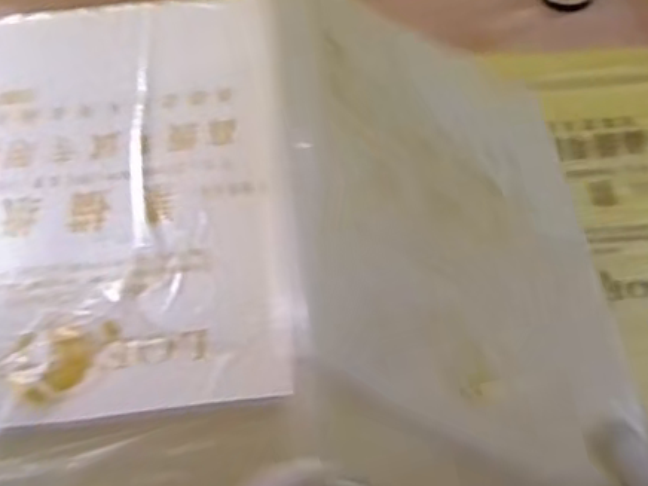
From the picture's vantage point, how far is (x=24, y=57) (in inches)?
27.38

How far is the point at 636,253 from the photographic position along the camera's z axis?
0.762 metres

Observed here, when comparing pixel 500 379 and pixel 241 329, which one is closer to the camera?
pixel 500 379

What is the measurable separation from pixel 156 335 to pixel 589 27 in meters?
0.720

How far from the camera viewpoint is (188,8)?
71.0cm

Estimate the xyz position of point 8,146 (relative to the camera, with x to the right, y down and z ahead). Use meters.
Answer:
(-0.226, -0.071, 0.634)

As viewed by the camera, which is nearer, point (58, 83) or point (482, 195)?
point (482, 195)

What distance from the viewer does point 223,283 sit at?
531mm

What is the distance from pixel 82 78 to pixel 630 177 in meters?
0.511

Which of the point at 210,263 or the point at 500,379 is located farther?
the point at 210,263

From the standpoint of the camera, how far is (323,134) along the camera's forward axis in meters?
0.476

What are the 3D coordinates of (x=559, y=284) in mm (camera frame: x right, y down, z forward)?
(155, 27, 542)

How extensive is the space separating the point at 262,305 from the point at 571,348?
0.189 metres

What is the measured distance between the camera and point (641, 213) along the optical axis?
785 millimetres

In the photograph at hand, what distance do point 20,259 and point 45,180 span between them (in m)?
0.067

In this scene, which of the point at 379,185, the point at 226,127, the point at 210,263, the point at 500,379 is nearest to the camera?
the point at 500,379

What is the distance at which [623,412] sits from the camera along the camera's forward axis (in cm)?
49.1

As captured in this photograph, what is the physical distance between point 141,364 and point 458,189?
0.739 feet

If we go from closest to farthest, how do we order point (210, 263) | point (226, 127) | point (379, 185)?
point (379, 185) → point (210, 263) → point (226, 127)

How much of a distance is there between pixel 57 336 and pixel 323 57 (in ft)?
0.774

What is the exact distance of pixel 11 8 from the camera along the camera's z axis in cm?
116.1

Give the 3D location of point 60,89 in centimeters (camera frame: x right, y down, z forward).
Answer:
(-20.0, -11.8, 66.6)

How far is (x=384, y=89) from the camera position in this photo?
569 mm
